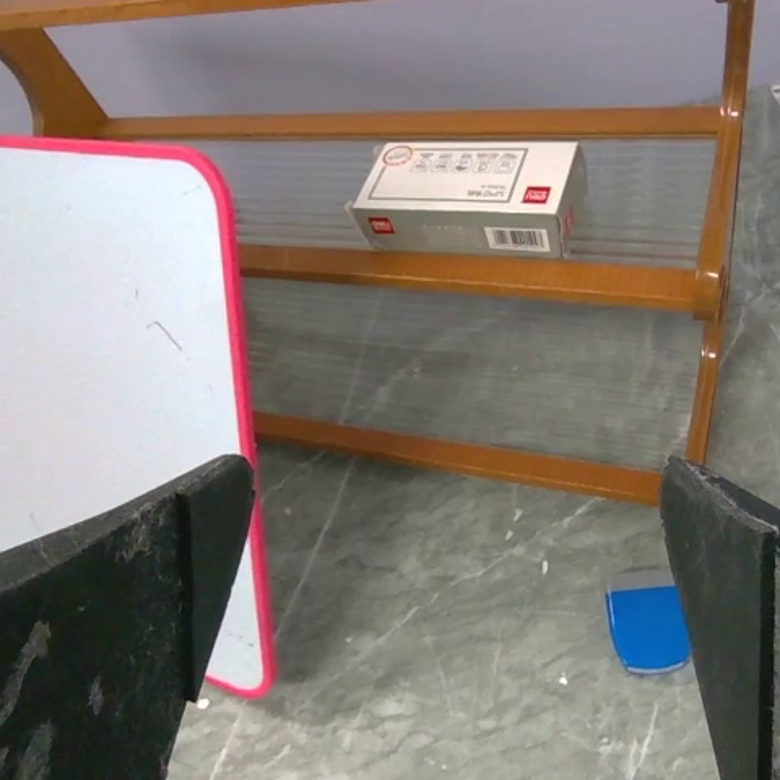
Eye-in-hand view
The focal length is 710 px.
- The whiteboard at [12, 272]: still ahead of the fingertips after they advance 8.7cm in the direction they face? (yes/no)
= yes
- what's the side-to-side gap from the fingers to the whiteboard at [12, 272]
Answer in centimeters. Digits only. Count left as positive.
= +24.0
